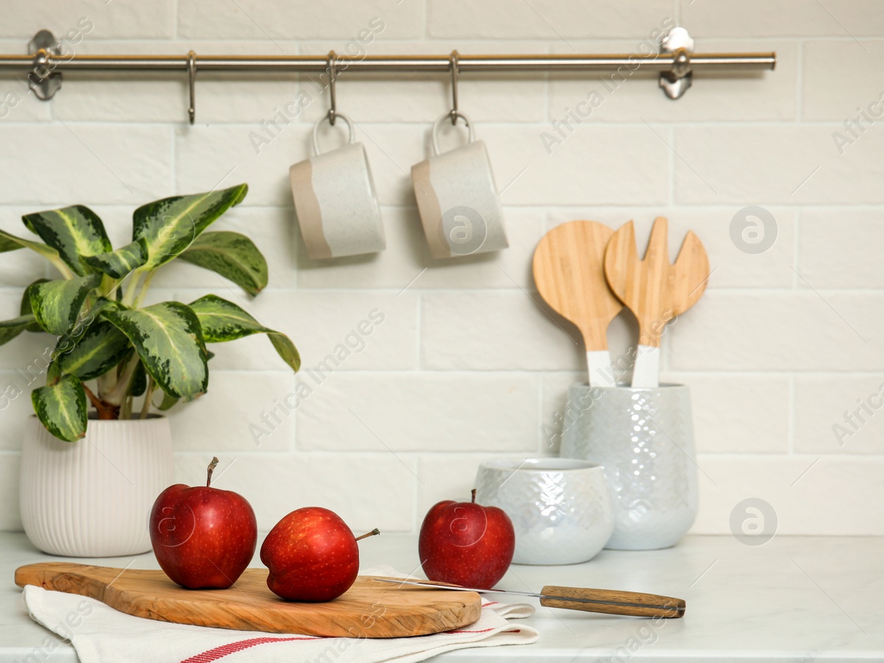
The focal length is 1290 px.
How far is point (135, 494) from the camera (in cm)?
105.7
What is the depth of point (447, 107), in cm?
117.0
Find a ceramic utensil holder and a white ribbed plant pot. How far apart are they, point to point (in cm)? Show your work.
Ceramic utensil holder: at (637, 458), depth ≈ 109.7 cm
White ribbed plant pot: at (94, 486), depth ≈ 104.8 cm
Difference in the image plane ≈ 45.4 cm
Depth difference = 109.7 − 104.8 = 4.9 cm
Distance = √(difference in the image plane² + depth difference²) = √(45.4² + 4.9²) = 45.7 cm
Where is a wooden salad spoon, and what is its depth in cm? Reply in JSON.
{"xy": [579, 287], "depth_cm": 114.8}
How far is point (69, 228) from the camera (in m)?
1.06
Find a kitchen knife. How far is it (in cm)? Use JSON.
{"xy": [576, 598], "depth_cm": 88.3}
